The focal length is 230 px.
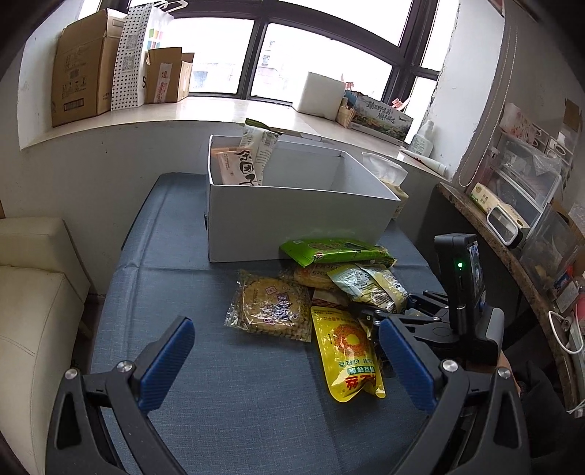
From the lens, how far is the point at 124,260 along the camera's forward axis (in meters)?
0.26

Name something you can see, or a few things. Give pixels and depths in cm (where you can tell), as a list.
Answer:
- open white box [293, 219]: 28.6 cm
- cream sofa [33, 292]
- cluttered stone shelf [490, 234]
- bright yellow bag [347, 354]: 22.0 cm
- blue-cloth table [219, 402]: 17.5 cm

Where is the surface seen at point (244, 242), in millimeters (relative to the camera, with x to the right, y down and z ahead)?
(-58, -14, 290)

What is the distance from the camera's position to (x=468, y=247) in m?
0.14

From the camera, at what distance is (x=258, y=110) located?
60.3cm

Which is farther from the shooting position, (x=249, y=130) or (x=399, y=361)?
(x=249, y=130)

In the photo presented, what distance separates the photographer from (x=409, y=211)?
0.71 m

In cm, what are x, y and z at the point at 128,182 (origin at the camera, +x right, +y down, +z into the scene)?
(-39.8, -17.7, 43.7)

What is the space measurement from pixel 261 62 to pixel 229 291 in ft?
3.23

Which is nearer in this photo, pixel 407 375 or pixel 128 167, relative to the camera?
pixel 407 375

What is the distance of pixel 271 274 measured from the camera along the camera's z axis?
0.31m

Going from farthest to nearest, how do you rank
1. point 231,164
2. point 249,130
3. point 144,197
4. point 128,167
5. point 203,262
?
point 144,197
point 128,167
point 249,130
point 231,164
point 203,262

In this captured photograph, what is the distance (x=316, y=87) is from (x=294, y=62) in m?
0.25

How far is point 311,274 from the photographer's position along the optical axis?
28.0 centimetres

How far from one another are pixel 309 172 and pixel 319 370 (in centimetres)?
38.8

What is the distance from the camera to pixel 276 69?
2.473 feet

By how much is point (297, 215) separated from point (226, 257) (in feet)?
0.37

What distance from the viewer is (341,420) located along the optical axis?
184mm
